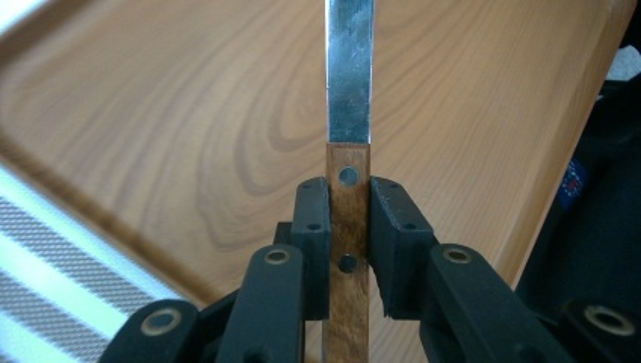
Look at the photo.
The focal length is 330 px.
* **3D distance between the brown wooden handle at (349, 250) and the steel blade at (349, 71) (inches):** 2.0
* **depth of the brown wooden handle at (349, 250) (inches):** 3.8
* **nearer the camera, the steel blade at (349, 71) or the spot at pixel (554, 183):** steel blade at (349, 71)
* **more distant of the spot at pixel (354, 40) / the spot at pixel (411, 41):** spot at pixel (411, 41)
* **viewer distance to the spot at pixel (348, 238) (inches):** 3.7
